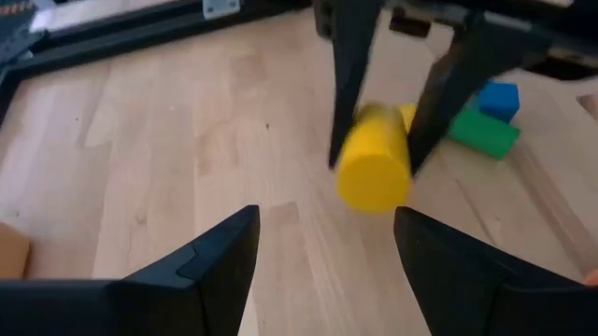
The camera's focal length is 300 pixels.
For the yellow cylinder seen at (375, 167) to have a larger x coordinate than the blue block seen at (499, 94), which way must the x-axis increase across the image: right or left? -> left
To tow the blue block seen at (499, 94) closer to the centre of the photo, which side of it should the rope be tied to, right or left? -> left
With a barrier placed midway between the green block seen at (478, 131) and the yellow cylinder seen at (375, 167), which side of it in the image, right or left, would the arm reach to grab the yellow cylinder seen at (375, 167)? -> left
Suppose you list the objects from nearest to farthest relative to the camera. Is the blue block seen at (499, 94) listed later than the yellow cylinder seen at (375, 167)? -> yes
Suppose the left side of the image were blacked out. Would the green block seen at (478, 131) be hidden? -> no
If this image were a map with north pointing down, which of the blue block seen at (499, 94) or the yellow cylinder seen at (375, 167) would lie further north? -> the yellow cylinder
